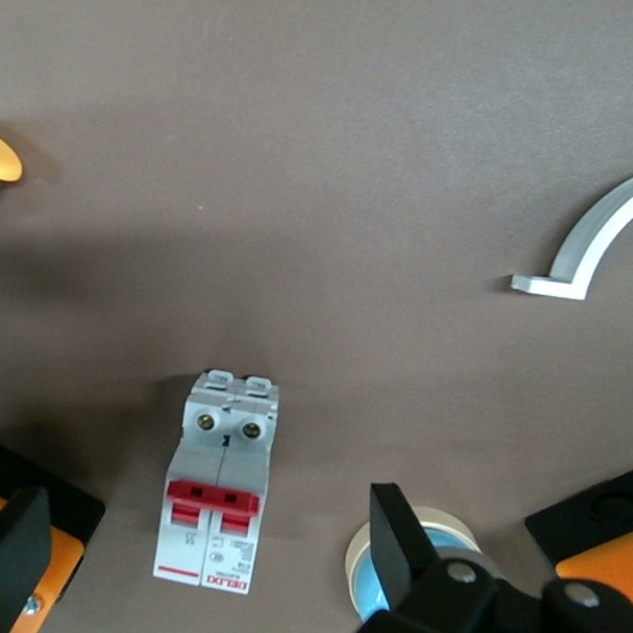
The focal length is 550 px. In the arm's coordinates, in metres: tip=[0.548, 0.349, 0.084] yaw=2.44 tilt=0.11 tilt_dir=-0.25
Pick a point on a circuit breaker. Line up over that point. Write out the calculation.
Circuit breaker: at (219, 480)
Spot straight below the gripper: (228, 432)
Offset right in the image ≈ -0.001 m
Offset up in the image ≈ -0.008 m
Image right, in the arm's axes = (cos(yaw), sin(yaw)) = (cos(2.44), sin(2.44)) = (-0.764, 0.645)
Image up, in the arm's axes = (-sin(yaw), cos(yaw)) = (-0.645, -0.764)
Move = offset right × image right + offset up × image up = -0.001 × (-0.764, 0.645) + (-0.008) × (-0.645, -0.764) = (0.006, 0.005) m
Goal = tip + move = (0.548, 0.349) + (0.006, 0.005) = (0.554, 0.354) m
Length of the move = √(0.006² + 0.005²) = 0.008 m
Lined up to begin with (within 0.02 m)? 0.008 < 0.02, so yes
